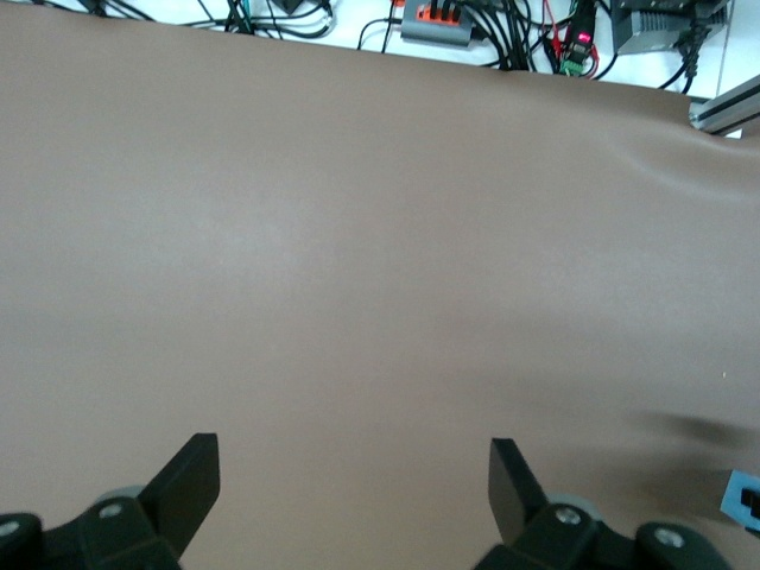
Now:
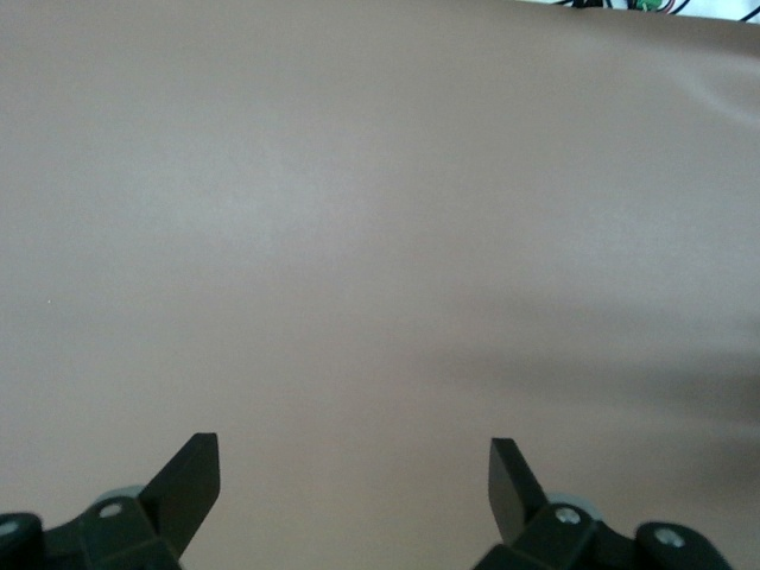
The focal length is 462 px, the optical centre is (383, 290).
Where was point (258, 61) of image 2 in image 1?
[190, 114]
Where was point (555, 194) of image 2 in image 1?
[483, 250]
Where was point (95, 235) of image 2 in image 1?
[18, 283]
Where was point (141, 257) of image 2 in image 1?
[65, 305]
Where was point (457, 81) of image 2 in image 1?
[387, 138]
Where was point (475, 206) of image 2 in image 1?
[404, 260]
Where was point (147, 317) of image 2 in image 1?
[68, 367]
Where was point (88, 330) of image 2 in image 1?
[5, 380]
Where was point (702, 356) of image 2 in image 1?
[634, 417]
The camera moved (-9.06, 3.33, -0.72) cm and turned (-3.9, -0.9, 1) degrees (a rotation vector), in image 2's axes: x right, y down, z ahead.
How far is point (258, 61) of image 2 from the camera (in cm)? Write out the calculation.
Same point in image 1: (190, 114)
Lens distortion: small
With the camera's turn undone = (190, 114) rotated by (3.9, 0.9, -1) degrees = (190, 82)
Disparity in x = 190 - 258 = -68 px
Pixels from centre = 190 - 383 = -193 px
Depth = (focal length * move right - pixels from centre * move ahead) / disparity = (462 * (-9.06) - (-193) * (-0.72)) / (-68) = (-4185.72 - 138.96) / (-68) = -4324.68 / (-68) = 63.6 cm
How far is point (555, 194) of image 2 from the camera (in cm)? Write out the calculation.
Same point in image 1: (483, 250)
Lens distortion: small
With the camera's turn undone = (483, 250) rotated by (3.9, 0.9, -1) degrees = (491, 216)
Disparity in x = 491 - 555 = -64 px
Pixels from centre = 491 - 383 = 108 px
Depth = (focal length * move right - pixels from centre * move ahead) / disparity = (462 * (-9.06) - 108 * (-0.72)) / (-64) = (-4185.72 - (-77.76)) / (-64) = -4107.96 / (-64) = 64.2 cm
